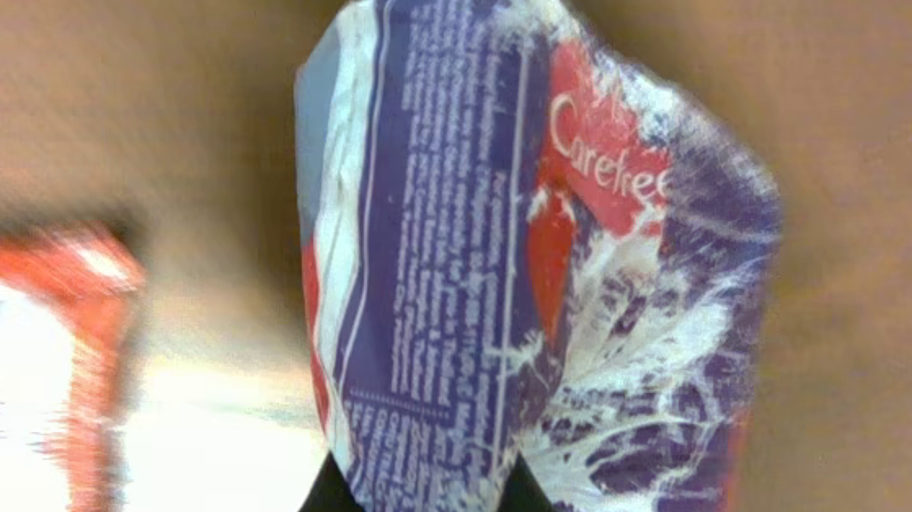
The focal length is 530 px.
[request] Am I, at my fingertips, closer than 2 inches to the packet at pixel [10, 304]?
A) No
B) Yes
[reply] A)
